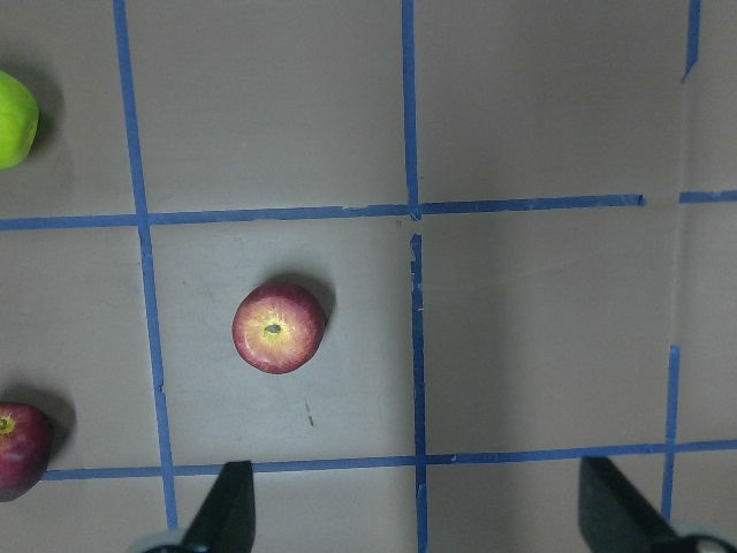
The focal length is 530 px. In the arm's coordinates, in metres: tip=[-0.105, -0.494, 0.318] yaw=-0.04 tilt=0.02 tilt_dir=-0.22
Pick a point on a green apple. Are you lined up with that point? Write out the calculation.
Green apple: pixel (19, 108)
Where the gripper would land: (379, 300)
Error right in the image ≈ -0.274 m
Error up in the image ≈ 0.162 m
Image right, in the arm's axes = (cos(yaw), sin(yaw)) = (cos(-0.04), sin(-0.04)) = (0.999, -0.040)
Image up, in the arm's axes = (-sin(yaw), cos(yaw)) = (0.040, 0.999)
Move = error right · image right + error up · image up = -0.274 · (0.999, -0.040) + 0.162 · (0.040, 0.999) = (-0.267, 0.173) m
Target = tip + move = (-0.105, -0.494) + (-0.267, 0.173) = (-0.372, -0.321) m
Length of the move = √((-0.267)² + 0.173²) = 0.318 m
Lined up (within 0.02 m)? 0.318 ≥ 0.02, so no
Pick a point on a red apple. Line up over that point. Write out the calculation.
Red apple: pixel (280, 319)
Where the gripper would land: (379, 300)
Error right in the image ≈ -0.081 m
Error up in the image ≈ -0.004 m
Image right, in the arm's axes = (cos(yaw), sin(yaw)) = (cos(-0.04), sin(-0.04)) = (0.999, -0.040)
Image up, in the arm's axes = (-sin(yaw), cos(yaw)) = (0.040, 0.999)
Move = error right · image right + error up · image up = -0.081 · (0.999, -0.040) + (-0.004) · (0.040, 0.999) = (-0.081, -0.001) m
Target = tip + move = (-0.105, -0.494) + (-0.081, -0.001) = (-0.186, -0.495) m
Length of the move = √((-0.081)² + (-0.001)²) = 0.081 m
Lined up already (within 0.02 m)? 0.081 ≥ 0.02, so no
